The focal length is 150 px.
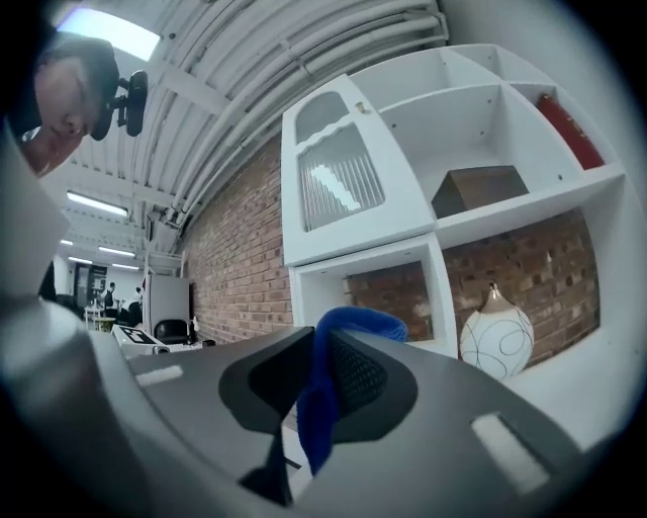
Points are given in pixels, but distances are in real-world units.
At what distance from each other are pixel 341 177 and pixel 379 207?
0.121 meters

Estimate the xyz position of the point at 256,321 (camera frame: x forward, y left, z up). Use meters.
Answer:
(0.869, 0.418, -0.417)

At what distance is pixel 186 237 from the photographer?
92.58 inches

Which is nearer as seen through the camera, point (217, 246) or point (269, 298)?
point (269, 298)

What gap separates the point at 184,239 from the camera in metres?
2.465

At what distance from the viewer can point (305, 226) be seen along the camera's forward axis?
333mm

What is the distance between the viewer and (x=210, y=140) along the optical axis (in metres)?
0.967

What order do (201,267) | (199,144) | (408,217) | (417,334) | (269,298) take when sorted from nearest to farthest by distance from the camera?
(408,217), (417,334), (269,298), (199,144), (201,267)

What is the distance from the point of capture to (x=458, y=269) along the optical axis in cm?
38.4

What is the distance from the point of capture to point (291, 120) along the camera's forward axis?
0.448 metres

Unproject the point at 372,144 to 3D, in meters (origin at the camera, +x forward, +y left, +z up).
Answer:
(0.265, -0.104, 0.231)

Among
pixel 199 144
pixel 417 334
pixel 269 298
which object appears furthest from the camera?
pixel 199 144

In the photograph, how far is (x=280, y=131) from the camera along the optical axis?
1.113 m

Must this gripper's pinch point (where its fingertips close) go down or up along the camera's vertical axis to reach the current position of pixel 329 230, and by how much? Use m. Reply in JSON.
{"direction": "up", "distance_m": 0.102}

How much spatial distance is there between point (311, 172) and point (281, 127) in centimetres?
123.7

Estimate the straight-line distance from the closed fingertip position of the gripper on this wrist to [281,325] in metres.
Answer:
0.752

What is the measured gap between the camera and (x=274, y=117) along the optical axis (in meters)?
0.947

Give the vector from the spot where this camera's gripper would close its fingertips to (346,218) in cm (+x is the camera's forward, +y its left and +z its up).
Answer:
(17.0, -5.1, 12.3)

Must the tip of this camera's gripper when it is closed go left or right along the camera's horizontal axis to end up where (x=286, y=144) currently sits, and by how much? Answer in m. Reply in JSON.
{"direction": "left", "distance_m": 0.110}

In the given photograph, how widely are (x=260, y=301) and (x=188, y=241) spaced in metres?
2.461

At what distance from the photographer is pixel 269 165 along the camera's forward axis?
1.072m

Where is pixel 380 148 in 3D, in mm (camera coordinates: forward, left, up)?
(254, -115, 213)

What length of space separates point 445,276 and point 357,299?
0.403m

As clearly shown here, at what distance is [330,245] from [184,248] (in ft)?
11.029

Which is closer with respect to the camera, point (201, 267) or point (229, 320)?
point (229, 320)

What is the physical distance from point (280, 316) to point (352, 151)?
787 mm

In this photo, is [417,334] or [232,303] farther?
[232,303]
